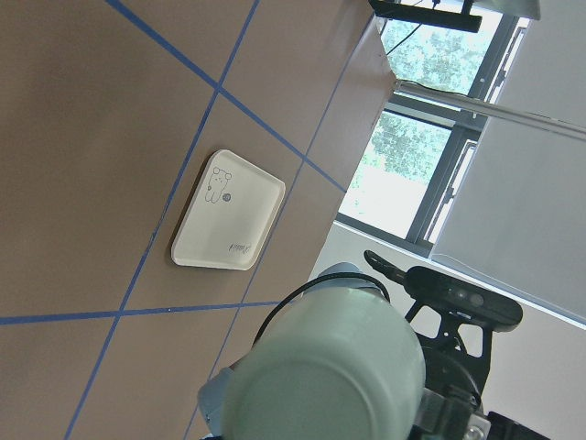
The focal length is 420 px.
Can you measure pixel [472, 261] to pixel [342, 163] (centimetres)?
138.3
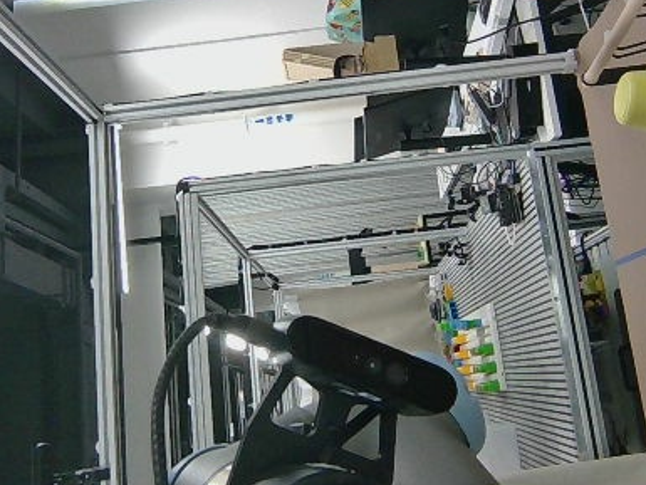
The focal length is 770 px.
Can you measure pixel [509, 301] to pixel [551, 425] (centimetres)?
44.8
